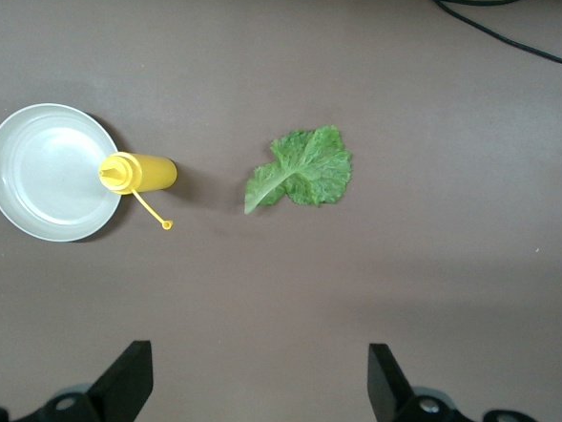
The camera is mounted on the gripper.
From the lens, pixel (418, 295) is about 22in away.
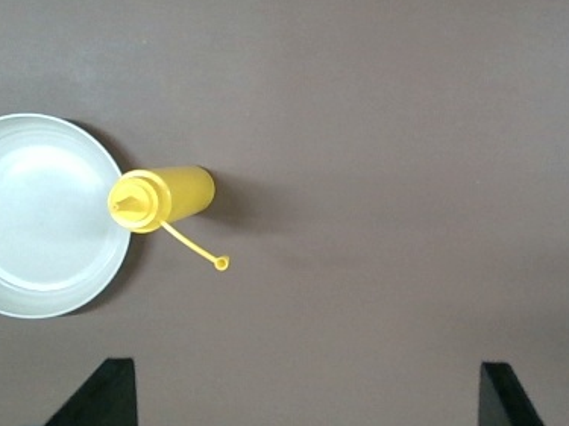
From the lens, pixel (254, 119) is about 23in away.
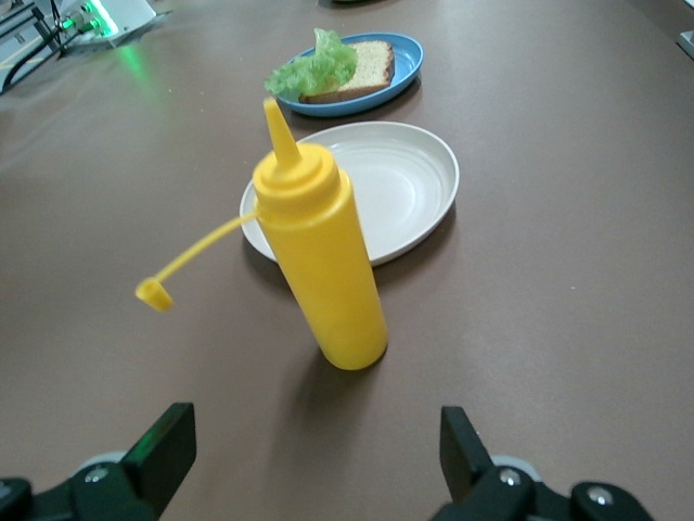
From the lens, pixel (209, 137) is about 21in away.
